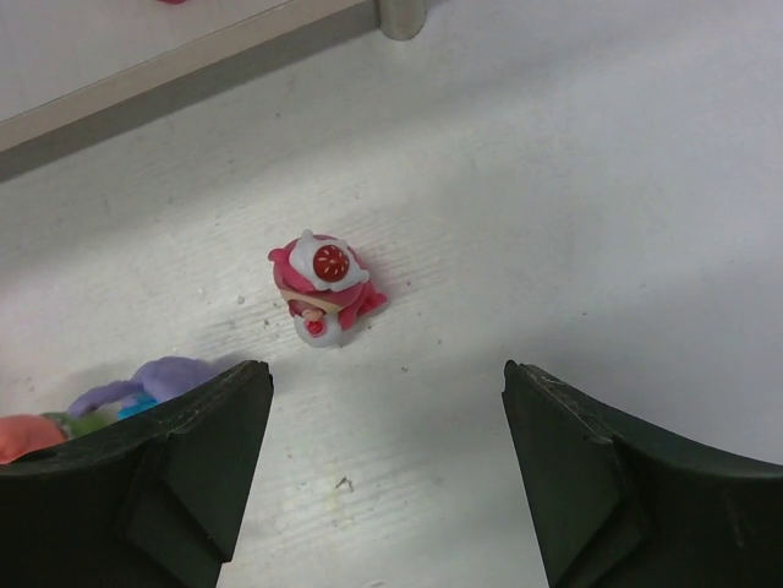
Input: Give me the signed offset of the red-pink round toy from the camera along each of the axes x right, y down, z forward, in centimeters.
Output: (-2.5, -0.3, 17.6)
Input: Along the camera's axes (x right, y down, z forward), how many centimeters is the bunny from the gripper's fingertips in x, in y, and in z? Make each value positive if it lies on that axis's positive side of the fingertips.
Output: (-7.9, 1.2, 2.2)
